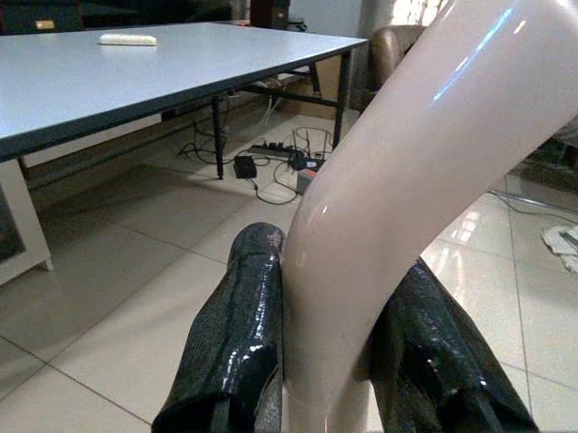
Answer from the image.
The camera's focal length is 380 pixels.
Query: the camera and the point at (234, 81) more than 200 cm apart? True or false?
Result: false
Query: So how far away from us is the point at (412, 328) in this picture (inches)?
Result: 2 in
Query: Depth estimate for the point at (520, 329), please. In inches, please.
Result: 40 in
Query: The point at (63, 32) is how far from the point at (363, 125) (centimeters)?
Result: 121 cm
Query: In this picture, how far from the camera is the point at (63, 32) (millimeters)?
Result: 1001 mm
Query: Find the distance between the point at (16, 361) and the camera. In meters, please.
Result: 0.87 m
